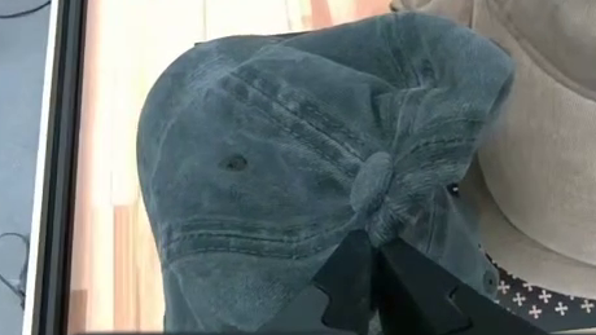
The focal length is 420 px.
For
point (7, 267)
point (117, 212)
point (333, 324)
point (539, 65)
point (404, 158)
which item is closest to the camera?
point (333, 324)

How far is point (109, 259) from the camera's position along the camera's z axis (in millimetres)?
410

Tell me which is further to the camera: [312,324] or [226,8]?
[226,8]

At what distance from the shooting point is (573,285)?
197 millimetres

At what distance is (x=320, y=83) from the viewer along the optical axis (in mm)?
130

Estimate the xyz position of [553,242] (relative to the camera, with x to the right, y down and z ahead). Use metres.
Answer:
(0.127, 0.037, 0.195)

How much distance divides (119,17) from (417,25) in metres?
0.442

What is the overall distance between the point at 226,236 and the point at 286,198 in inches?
0.83

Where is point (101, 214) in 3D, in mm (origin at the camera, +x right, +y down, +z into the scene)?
(-189, 46, 423)

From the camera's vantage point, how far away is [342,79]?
130 mm

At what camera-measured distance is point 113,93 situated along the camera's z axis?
0.458 meters

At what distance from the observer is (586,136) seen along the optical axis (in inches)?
6.81

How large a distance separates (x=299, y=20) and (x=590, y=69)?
34.6 centimetres

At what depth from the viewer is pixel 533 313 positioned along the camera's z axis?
23.6 centimetres

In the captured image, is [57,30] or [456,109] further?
[57,30]

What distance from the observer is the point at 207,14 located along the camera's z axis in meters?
0.474

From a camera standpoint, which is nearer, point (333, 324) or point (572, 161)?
point (333, 324)

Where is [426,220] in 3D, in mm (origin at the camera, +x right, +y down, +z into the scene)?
(35, 14, 110)

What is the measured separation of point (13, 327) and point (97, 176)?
1.107 meters

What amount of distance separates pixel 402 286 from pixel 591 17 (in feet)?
0.470

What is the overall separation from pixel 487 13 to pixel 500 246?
123 millimetres

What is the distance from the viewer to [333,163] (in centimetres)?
12.1

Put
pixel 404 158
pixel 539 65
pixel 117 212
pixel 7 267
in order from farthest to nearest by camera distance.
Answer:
1. pixel 7 267
2. pixel 117 212
3. pixel 539 65
4. pixel 404 158
